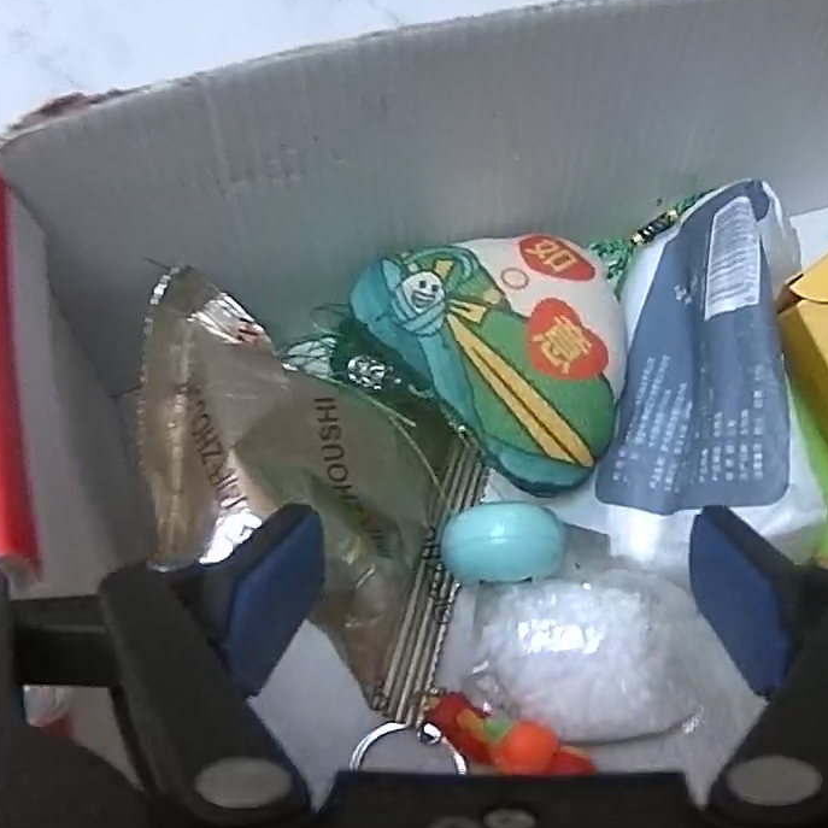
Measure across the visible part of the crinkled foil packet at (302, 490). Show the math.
True size ≈ 8.0 cm
Endpoints: (140, 393), (417, 560)
Size in the image = sqrt((417 - 140)^2 + (560 - 393)^2) = 323 px
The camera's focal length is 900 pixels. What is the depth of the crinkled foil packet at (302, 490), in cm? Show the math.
Depth = focal length * true size / size in the image = 900 * 8.0 / 323 = 22.3 cm
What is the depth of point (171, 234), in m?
0.212
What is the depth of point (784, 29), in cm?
23.6
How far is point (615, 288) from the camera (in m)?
0.259
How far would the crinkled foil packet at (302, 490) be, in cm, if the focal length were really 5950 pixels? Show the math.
Depth = focal length * true size / size in the image = 5950 * 8.0 / 323 = 147.4 cm
